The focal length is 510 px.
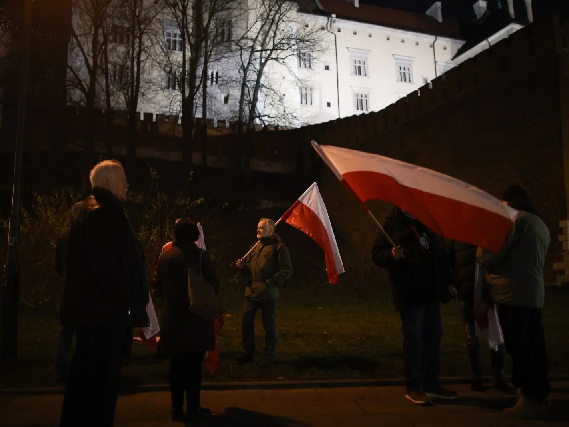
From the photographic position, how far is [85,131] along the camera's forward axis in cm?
2808

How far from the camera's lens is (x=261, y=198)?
2609cm

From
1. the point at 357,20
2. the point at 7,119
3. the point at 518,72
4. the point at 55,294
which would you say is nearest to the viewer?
the point at 55,294

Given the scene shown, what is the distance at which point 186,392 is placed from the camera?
4.33m

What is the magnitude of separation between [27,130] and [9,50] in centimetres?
567

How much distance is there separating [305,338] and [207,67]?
20194 millimetres

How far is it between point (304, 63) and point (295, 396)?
3918 cm

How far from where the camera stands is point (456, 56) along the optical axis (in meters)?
50.6

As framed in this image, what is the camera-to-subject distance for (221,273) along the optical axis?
15.6 metres

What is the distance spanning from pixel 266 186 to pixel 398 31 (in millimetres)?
29690

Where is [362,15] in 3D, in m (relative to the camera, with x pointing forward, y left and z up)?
(49.75, -7.52, 19.17)

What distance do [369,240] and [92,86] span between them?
576 inches

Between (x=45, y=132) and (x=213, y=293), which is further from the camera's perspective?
(x=45, y=132)

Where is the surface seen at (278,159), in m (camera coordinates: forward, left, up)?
(32.28, 0.36, 3.41)

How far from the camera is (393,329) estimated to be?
9.00 meters

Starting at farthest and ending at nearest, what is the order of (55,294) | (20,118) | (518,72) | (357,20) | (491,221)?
(357,20) → (518,72) → (55,294) → (20,118) → (491,221)

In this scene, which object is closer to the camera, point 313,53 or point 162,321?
point 162,321

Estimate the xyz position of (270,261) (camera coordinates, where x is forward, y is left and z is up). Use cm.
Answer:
(638, 18, -60)

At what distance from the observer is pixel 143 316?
3.26 metres

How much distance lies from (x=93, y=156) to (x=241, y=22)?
64.2 ft

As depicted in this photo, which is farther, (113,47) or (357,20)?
(357,20)

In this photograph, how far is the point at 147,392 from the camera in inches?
207

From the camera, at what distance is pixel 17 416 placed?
450 cm
